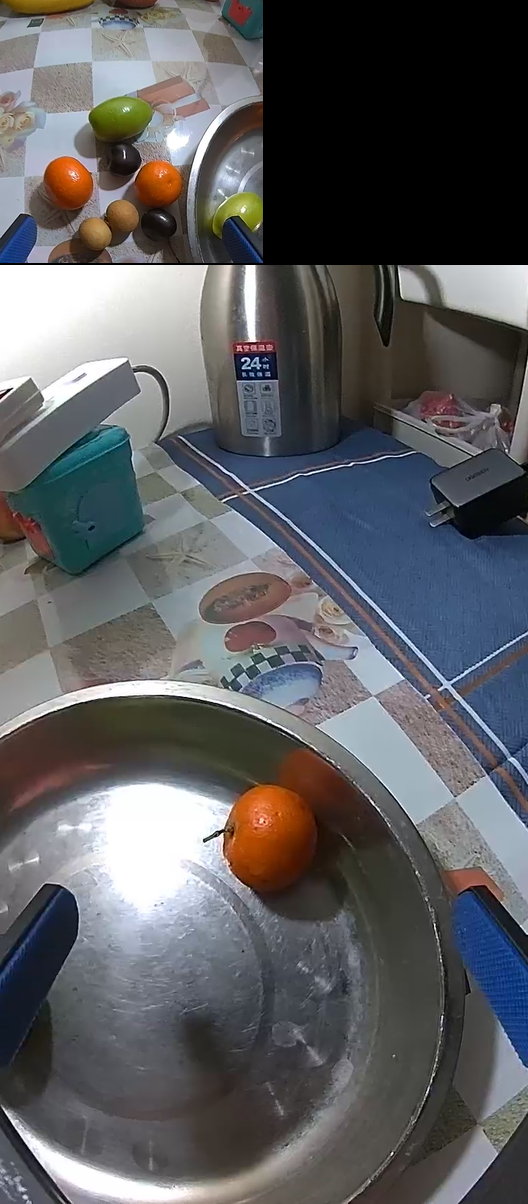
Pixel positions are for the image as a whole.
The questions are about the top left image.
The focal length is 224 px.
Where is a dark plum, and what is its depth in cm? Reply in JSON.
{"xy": [158, 223], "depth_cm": 16.0}
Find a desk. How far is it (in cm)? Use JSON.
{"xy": [65, 58], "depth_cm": 23.2}
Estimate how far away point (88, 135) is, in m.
0.203
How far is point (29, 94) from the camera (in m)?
0.215
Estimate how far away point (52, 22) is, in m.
0.256
